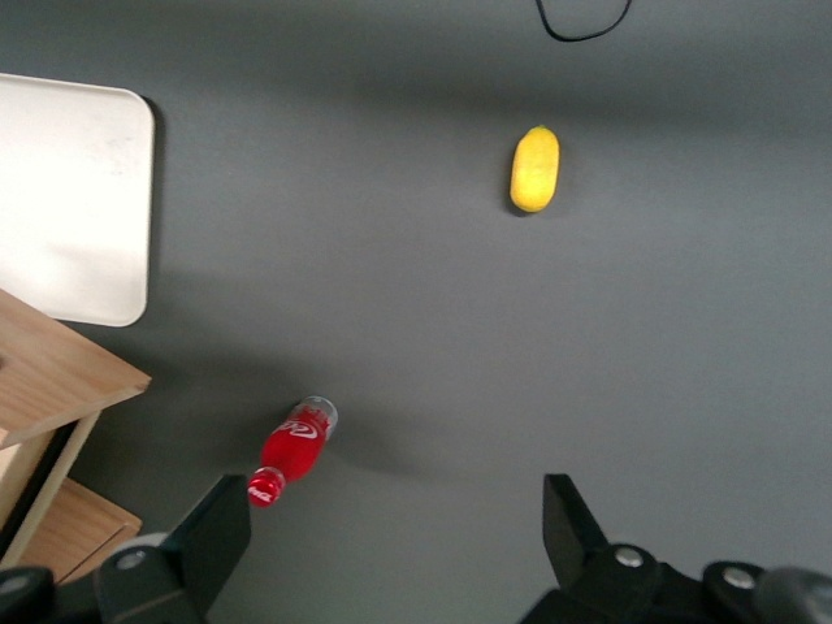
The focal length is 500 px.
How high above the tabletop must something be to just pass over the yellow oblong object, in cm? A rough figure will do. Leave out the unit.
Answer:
5
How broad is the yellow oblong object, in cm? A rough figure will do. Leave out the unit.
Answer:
5
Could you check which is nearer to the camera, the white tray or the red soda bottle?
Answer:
red soda bottle
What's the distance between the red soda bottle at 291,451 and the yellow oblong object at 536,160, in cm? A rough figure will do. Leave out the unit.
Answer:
38
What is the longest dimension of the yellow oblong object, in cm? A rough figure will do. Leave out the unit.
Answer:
9
